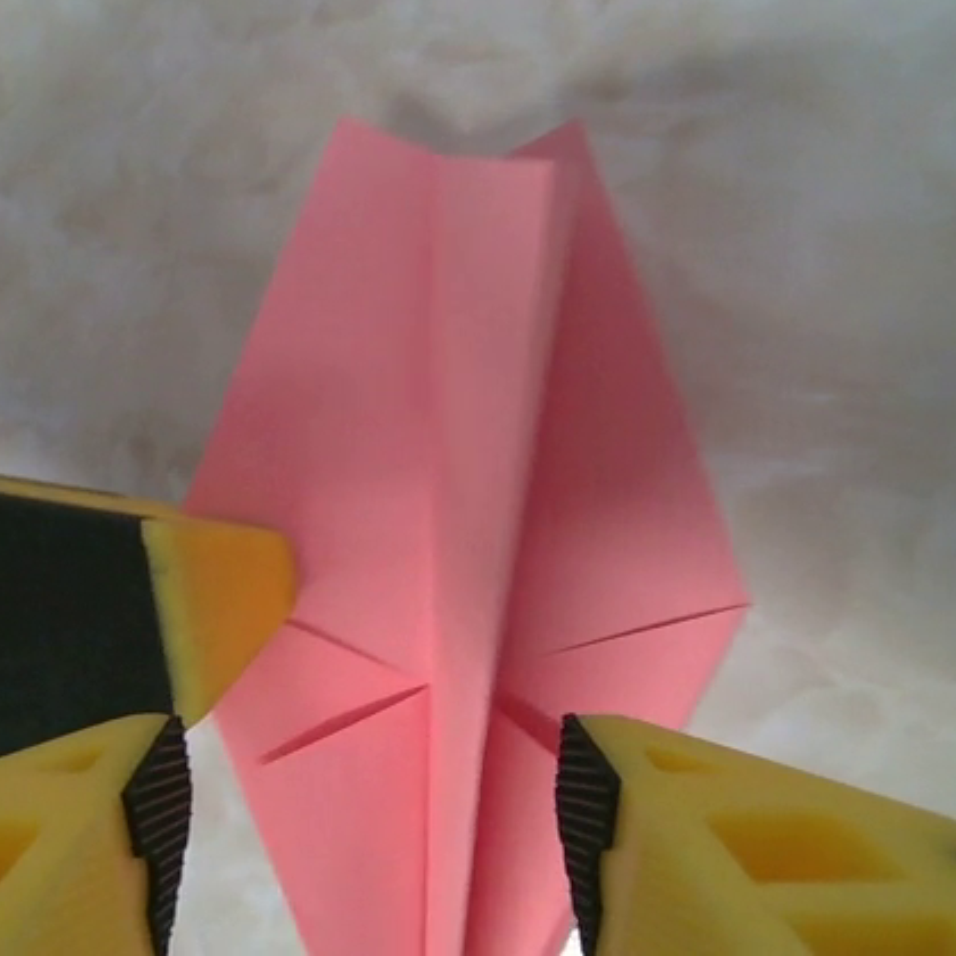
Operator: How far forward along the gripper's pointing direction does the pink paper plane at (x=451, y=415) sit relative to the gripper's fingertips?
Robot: Around 3.5in to go.
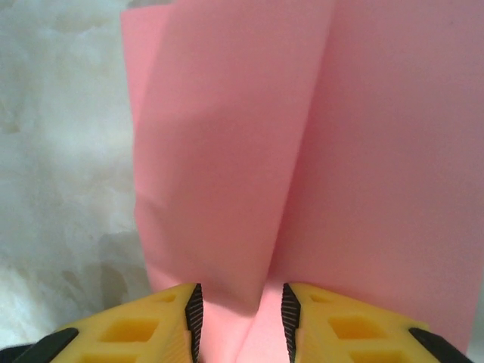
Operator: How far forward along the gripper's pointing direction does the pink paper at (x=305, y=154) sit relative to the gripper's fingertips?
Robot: Around 0.2in to go.
